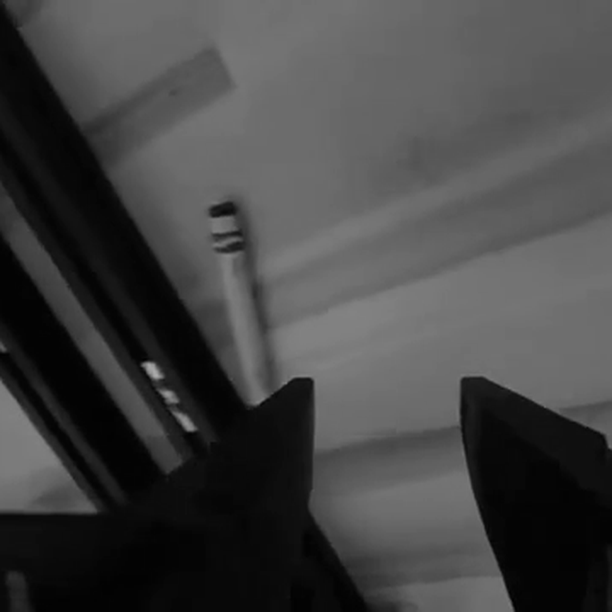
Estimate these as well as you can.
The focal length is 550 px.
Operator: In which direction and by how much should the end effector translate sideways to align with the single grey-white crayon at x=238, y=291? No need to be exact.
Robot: With respect to the gripper tips, the lateral displacement of the single grey-white crayon at x=238, y=291 is 4 cm to the left.
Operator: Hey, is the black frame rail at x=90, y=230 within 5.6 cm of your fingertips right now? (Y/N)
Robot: N
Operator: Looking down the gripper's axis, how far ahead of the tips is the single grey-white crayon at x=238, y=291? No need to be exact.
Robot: The gripper's remaining advance to be level with the single grey-white crayon at x=238, y=291 is 6 cm.
